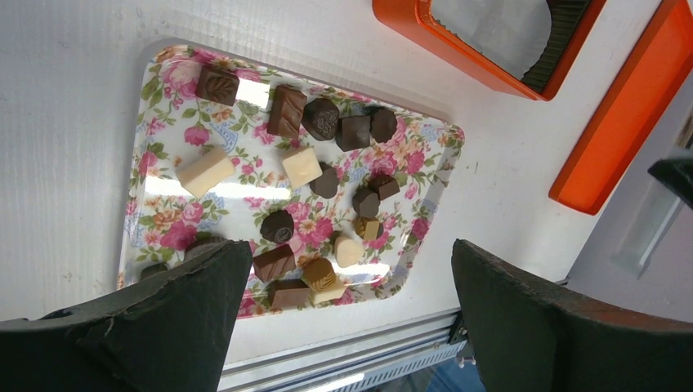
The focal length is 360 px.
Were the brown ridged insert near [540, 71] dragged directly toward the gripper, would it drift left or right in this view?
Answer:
Left
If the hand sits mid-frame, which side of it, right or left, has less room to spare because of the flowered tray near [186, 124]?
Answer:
Left
